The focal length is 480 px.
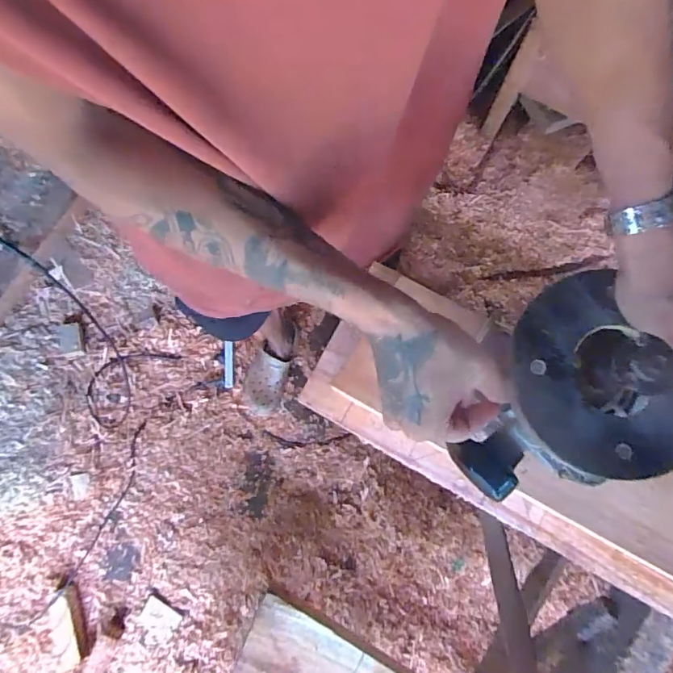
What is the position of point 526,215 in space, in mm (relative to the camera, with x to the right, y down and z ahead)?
(629, -399, 1583)

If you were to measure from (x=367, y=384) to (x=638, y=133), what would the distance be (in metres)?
0.367

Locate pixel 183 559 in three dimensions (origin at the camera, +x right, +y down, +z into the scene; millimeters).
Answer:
(-417, 609, 1306)

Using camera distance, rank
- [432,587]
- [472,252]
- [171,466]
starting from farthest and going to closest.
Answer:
1. [472,252]
2. [171,466]
3. [432,587]

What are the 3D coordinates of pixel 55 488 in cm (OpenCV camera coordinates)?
(-76.3, 41.3, 129.8)

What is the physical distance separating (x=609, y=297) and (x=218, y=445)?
1.202m

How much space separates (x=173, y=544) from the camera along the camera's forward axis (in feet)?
4.322

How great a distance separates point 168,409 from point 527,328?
1.217 metres

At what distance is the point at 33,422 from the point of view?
1.304m

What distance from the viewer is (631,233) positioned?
33.9 cm

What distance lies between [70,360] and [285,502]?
0.724 metres

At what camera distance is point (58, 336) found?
53.96 inches

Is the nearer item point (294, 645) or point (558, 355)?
point (558, 355)

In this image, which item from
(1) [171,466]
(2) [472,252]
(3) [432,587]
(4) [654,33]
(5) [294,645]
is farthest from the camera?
(2) [472,252]

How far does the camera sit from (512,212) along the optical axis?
1.580 meters

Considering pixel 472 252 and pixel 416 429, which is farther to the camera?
pixel 472 252

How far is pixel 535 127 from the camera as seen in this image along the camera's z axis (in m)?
1.612

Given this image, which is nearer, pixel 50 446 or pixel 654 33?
pixel 654 33

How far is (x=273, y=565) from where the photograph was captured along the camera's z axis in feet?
4.206

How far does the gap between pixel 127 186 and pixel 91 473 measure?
1.259 metres

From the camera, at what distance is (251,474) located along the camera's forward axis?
1.371m

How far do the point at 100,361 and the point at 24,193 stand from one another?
2.304ft

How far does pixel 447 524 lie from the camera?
1.258 meters
